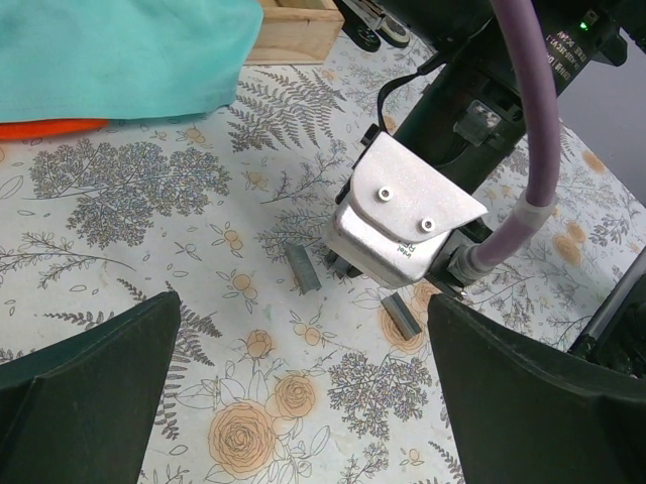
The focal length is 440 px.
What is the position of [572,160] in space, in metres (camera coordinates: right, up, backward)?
(0.339, 0.110, -0.597)

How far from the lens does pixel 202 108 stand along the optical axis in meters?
0.338

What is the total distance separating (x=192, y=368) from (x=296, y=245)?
0.379 feet

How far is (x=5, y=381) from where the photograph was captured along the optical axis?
7.1 centimetres

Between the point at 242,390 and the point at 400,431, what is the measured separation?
0.362 feet

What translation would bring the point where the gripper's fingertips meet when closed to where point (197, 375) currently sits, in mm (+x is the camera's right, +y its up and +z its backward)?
(-68, -58, -102)

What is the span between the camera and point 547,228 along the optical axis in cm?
48.5

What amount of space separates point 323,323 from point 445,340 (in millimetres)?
179

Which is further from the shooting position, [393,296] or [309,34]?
[309,34]

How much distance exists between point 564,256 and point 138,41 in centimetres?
45.4

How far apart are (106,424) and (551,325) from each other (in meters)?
0.409

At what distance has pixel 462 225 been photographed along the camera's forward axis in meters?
0.169

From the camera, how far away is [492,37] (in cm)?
20.5

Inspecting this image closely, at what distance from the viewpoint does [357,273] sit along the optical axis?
32.2 centimetres

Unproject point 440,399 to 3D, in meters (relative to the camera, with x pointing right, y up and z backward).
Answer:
(0.085, -0.114, -0.314)

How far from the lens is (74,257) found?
0.255 m

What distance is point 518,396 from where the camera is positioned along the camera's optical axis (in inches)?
3.45

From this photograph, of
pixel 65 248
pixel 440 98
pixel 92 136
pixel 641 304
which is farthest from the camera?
pixel 641 304

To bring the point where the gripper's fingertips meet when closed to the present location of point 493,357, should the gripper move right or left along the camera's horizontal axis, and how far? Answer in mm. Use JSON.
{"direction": "right", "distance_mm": 45}

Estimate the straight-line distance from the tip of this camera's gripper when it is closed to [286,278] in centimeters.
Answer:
16.3

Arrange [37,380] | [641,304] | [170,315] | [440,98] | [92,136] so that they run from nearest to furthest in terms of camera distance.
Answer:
[37,380] → [170,315] → [440,98] → [92,136] → [641,304]

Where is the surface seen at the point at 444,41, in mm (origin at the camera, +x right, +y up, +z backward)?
(57, 94, -205)

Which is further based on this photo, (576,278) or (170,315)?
(576,278)

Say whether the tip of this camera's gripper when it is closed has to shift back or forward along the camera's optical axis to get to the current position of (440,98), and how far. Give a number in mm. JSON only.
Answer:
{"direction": "forward", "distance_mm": 73}

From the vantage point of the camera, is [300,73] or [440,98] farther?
[300,73]

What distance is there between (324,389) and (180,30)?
284 millimetres

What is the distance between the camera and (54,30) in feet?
0.892
